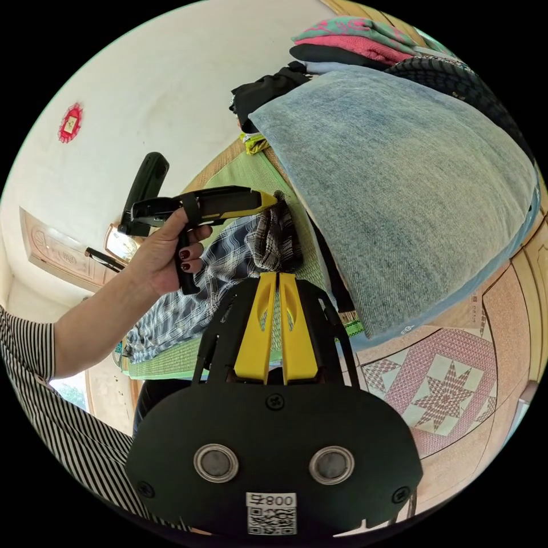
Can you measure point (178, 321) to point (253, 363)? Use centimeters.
35.5 cm.
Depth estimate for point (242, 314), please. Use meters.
0.082 m.
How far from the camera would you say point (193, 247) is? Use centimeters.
16.6 cm.
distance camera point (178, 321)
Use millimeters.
330 mm.
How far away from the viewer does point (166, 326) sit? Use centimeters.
36.8 cm.
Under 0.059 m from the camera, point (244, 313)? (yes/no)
No.
